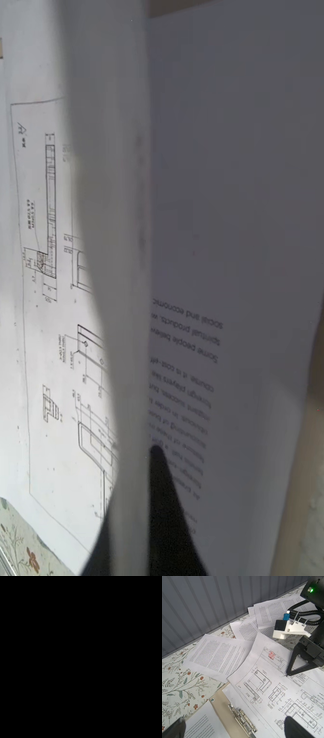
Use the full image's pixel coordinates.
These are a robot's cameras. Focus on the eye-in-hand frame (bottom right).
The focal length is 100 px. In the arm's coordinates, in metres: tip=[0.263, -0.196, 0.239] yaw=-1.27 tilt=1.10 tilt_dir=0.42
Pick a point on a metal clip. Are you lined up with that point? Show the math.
Metal clip: at (243, 719)
Going straight down, the gripper lands at: (253, 735)
Offset right in the picture ≈ -0.024 m
Offset up in the picture ≈ 0.038 m
Picture right, in the arm's axes = (cos(yaw), sin(yaw)) = (cos(-1.27), sin(-1.27)) = (0.296, -0.955)
Picture up, in the arm's axes = (-sin(yaw), cos(yaw)) = (0.955, 0.296)
Move = offset right × picture right + offset up × picture up = -0.024 × (0.296, -0.955) + 0.038 × (0.955, 0.296) = (0.029, 0.034) m
New position = tip + move = (0.263, -0.196) + (0.029, 0.034) = (0.292, -0.162) m
Distance to move = √(0.029² + 0.034²) = 0.045 m
Lined up (within 0.02 m)? 0.045 ≥ 0.02, so no
